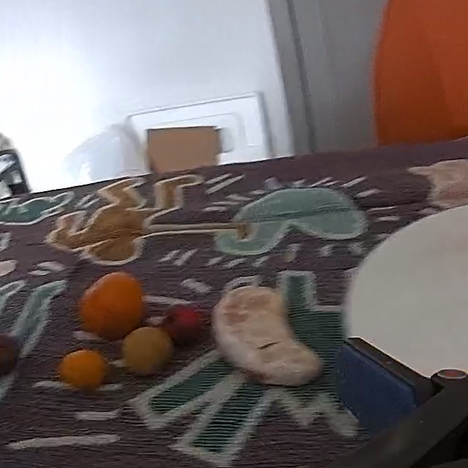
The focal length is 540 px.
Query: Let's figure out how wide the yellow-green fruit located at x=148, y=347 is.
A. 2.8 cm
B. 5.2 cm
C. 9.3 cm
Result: A.
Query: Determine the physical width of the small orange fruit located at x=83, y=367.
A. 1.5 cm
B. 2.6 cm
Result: B.
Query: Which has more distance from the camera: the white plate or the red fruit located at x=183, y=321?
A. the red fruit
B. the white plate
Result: A.
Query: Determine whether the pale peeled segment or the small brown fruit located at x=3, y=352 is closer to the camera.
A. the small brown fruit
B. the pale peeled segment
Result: B.
